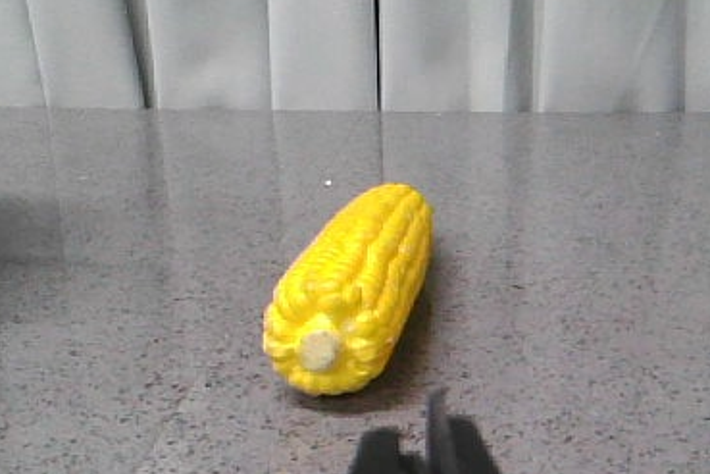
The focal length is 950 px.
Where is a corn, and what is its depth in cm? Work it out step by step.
Location: (343, 299)
Edges: (294, 260), (408, 312)
Size in pixels = sqrt((408 - 294)^2 + (312 - 260)^2) = 125 px
Actual size ≈ 4.6 cm
Depth = focal length * actual size / size in pixels = 950 * 4.6 / 125 = 35.0 cm
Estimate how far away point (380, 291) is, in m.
0.334
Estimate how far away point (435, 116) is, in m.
0.761
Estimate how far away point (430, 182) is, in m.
0.594
